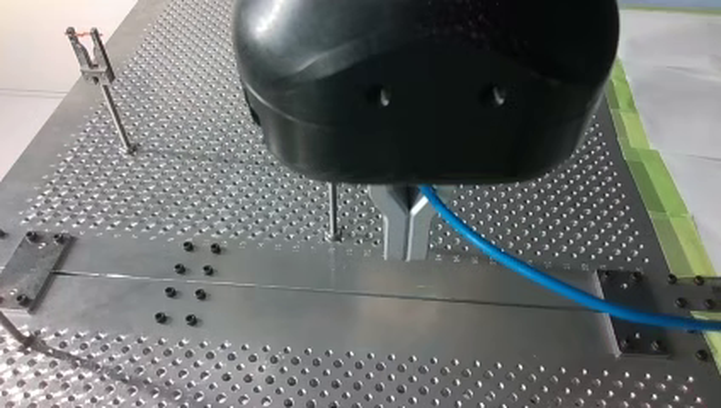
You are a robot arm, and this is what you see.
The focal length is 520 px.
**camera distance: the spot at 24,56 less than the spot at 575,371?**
no

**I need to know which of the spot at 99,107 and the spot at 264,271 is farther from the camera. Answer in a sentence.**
From the camera's viewpoint, the farther of the spot at 99,107 and the spot at 264,271 is the spot at 99,107.

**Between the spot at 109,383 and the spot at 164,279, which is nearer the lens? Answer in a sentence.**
Out of the spot at 164,279 and the spot at 109,383, closest to the camera is the spot at 109,383.

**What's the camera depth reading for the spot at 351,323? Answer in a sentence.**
Seen from the camera, the spot at 351,323 lies at a depth of 519 mm.

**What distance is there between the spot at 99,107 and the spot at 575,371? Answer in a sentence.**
Measured in 3D, the distance from the spot at 99,107 to the spot at 575,371 is 694 mm.

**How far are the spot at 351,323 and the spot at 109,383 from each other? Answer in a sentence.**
A straight line from the spot at 351,323 to the spot at 109,383 would be 227 mm long.

